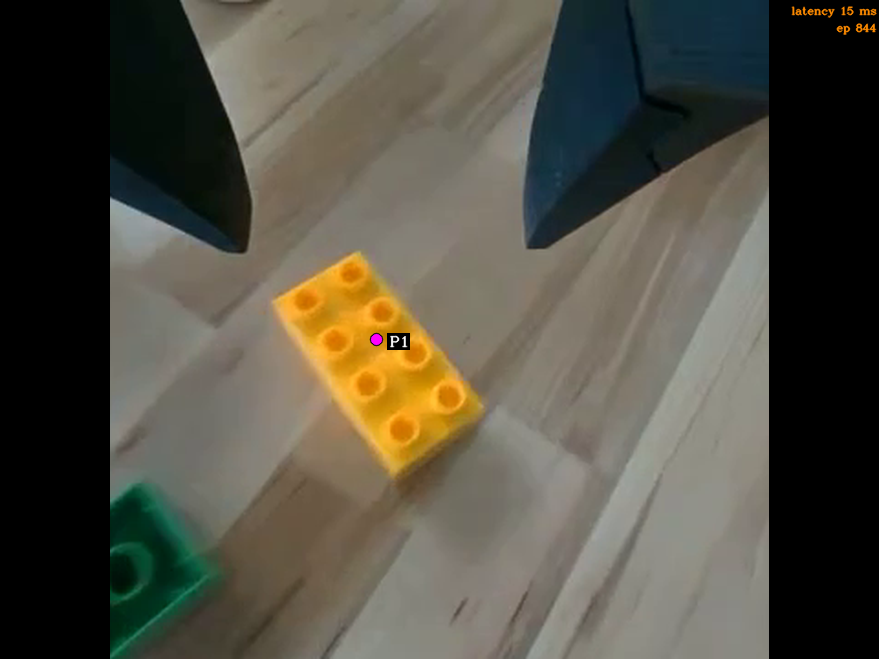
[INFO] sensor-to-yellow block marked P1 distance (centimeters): 17.7
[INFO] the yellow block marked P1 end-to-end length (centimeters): 6.4
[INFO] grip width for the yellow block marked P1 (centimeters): 3.3
